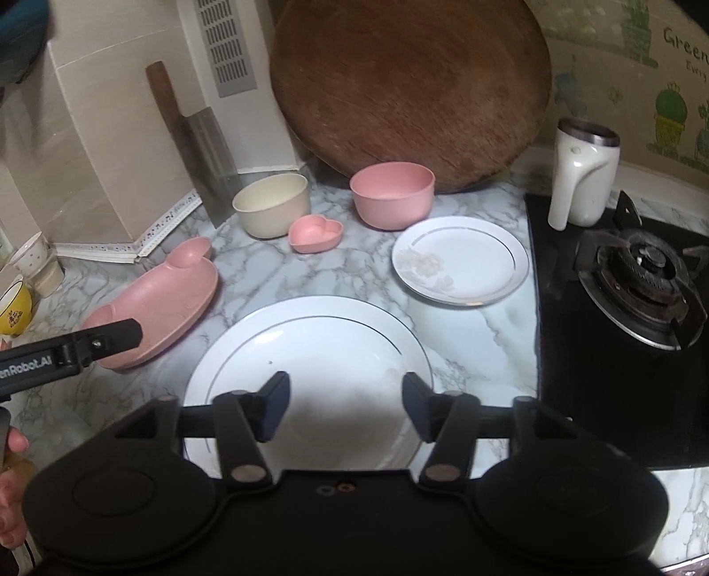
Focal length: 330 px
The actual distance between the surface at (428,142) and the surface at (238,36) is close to 332 mm.
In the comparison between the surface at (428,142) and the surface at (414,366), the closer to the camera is the surface at (414,366).
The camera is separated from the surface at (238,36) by 355 mm.
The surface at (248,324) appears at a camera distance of 306 mm.
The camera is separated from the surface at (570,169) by 295 mm.
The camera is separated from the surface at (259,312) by 310 mm.
